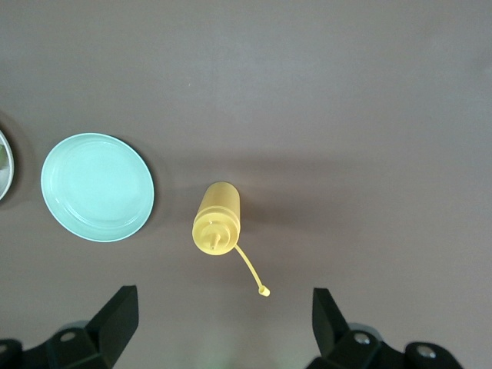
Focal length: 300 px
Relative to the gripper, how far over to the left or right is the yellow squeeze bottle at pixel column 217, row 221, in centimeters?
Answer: 2.6 cm to the left, more or less.
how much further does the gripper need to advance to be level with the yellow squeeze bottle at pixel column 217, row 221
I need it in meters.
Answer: The yellow squeeze bottle at pixel column 217, row 221 is 0.224 m ahead.
